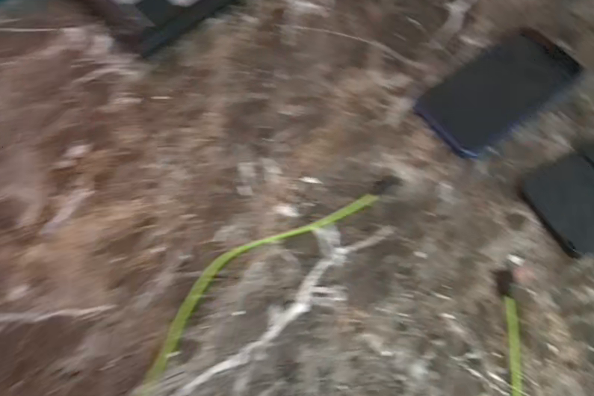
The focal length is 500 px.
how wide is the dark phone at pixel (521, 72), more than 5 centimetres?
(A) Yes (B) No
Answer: A
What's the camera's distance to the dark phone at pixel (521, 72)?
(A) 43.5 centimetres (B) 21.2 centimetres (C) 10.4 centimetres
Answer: A
